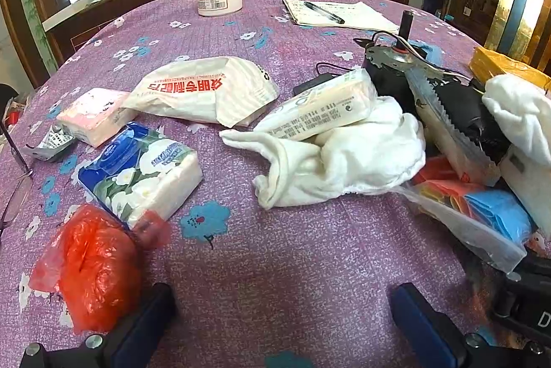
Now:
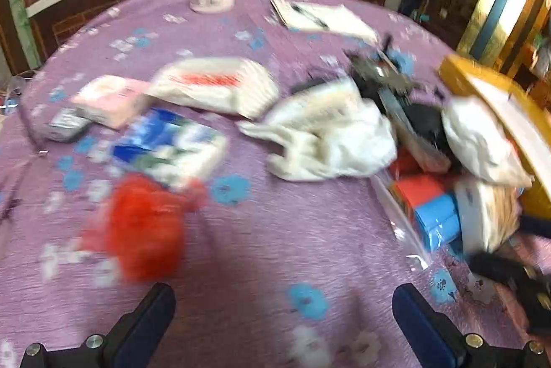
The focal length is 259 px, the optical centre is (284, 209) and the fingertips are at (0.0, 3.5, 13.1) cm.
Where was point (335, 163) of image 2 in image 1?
[338, 177]
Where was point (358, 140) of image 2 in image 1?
[371, 143]
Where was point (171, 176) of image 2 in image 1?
[128, 208]
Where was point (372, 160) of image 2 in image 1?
[391, 169]
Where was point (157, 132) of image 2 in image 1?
[122, 152]
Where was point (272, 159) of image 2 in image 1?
[255, 179]
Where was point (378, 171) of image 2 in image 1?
[400, 185]
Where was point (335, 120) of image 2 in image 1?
[340, 120]
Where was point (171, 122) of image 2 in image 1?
[142, 139]
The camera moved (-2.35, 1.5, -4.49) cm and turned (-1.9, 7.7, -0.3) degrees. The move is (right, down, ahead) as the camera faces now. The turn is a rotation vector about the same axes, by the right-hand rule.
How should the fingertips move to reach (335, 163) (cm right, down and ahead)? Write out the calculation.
In image 1: (338, 177)
Lens distortion: small
Corrected for the turn = (338, 177) rotated by (1.9, -7.7, 0.3) degrees = (303, 169)
Shift in x = 303 - 335 = -32 px
Pixels from centre = 303 - 284 = 19 px
Depth = (focal length × move right - pixels from centre × move ahead) / shift = (259 × (-2.35) - 19 × (-4.49)) / (-32) = (-608.65 - (-85.31)) / (-32) = -523.34 / (-32) = 16.4 cm
Right of the camera = (x - centre x) × depth / focal length = (335 - 284) × 16.4 / 259 = 3.2 cm
Down from the camera = (y - centre y) × depth / focal length = (163 - 209) × 16.4 / 259 = -2.9 cm
Offset = (right, down, depth) - fingertips = (3.2, -2.9, 16.4) - (0.0, 3.5, 13.1) = (3.2, -6.4, 3.3) cm
Would the fingertips close on that exact spot? no
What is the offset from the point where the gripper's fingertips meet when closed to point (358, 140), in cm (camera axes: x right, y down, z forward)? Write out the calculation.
In image 1: (371, 143)
Lens distortion: small
Corrected for the turn = (371, 143) rotated by (1.9, -7.7, 0.3) degrees = (335, 137)
Shift in x = 335 - 358 = -23 px
Pixels from centre = 335 - 284 = 51 px
Depth = (focal length × move right - pixels from centre × move ahead) / shift = (259 × (-2.35) - 51 × (-4.49)) / (-23) = (-608.65 - (-228.99)) / (-23) = -379.66 / (-23) = 16.5 cm
Right of the camera ≈ 5.0 cm
Down from the camera ≈ -4.7 cm
Offset = (right, down, depth) - fingertips = (5.0, -4.7, 16.5) - (0.0, 3.5, 13.1) = (5.0, -8.2, 3.4) cm
Would the fingertips close on that exact spot? no
